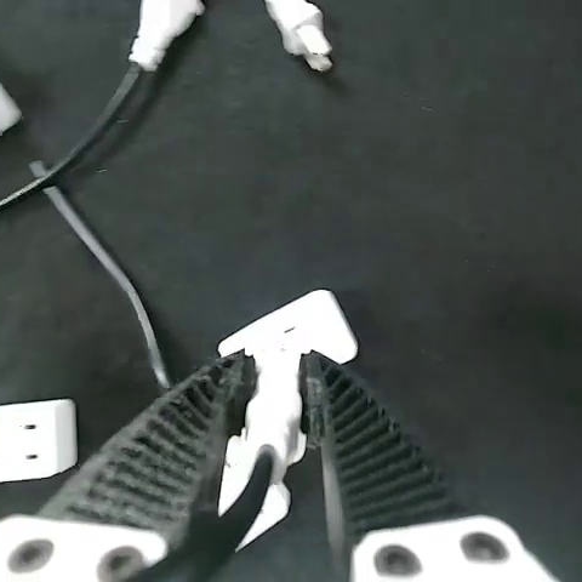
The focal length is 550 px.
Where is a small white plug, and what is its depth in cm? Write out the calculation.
Location: (297, 18)
Edge pixels: (283, 41), (321, 23)
Size in the image = sqrt((321 - 283)**2 + (41 - 23)**2) = 42 px
True size ~ 1.8 cm
Distance = focal length * true size / size in the image = 550 * 1.8 / 42 = 23.6 cm
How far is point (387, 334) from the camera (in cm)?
23.4
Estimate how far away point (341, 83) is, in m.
0.24
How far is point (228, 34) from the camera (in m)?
0.24
